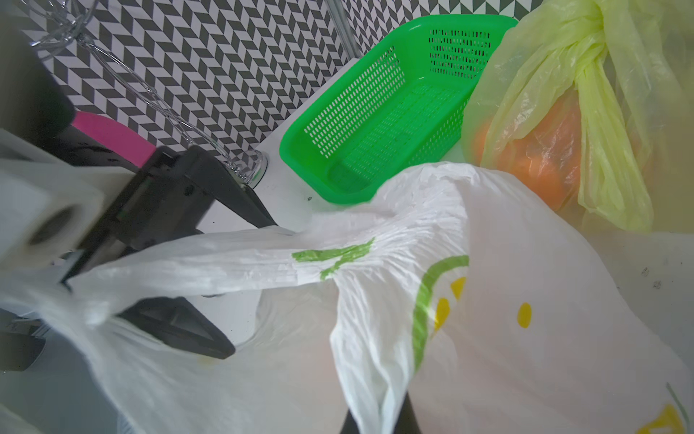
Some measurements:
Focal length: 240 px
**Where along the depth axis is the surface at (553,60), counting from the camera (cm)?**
~20.6 cm

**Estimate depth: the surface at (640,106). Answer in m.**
~0.174 m

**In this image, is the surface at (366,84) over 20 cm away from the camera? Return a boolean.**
true

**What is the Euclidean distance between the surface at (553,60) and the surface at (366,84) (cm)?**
~37.2 cm

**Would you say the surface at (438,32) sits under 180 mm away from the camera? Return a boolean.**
false

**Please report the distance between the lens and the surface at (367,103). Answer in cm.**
~52.8 cm

